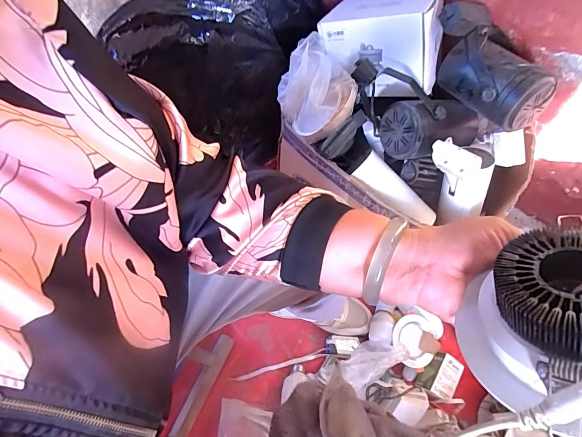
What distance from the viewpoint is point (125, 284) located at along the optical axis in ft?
0.803

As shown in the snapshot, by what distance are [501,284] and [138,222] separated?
0.767 ft

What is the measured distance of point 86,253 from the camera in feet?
0.704

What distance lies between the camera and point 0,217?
171mm

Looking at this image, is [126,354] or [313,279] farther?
[313,279]

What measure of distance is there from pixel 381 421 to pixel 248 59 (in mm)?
746

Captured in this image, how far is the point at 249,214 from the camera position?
30.4cm

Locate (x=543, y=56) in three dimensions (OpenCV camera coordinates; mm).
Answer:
(429, -275, 588)

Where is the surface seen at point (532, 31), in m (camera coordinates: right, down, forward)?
(0.399, -0.308, 0.571)

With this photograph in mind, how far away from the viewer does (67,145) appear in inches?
6.75

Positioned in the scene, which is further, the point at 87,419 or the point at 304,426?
the point at 304,426

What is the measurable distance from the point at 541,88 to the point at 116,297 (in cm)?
61.5

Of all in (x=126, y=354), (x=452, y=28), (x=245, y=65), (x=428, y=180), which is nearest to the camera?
(x=126, y=354)

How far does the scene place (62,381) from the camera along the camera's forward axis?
197mm

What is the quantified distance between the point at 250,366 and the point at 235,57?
0.663m

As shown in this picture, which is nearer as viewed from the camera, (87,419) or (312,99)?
(87,419)

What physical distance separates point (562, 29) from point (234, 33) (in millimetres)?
580

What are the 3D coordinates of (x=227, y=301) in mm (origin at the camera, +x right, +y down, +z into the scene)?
(-70, 92, 392)

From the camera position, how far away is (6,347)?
16.9 centimetres

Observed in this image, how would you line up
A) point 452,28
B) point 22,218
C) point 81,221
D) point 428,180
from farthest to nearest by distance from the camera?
1. point 428,180
2. point 452,28
3. point 81,221
4. point 22,218

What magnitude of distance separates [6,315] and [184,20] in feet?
2.268

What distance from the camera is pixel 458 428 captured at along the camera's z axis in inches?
24.14

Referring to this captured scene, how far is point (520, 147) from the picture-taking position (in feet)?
1.975
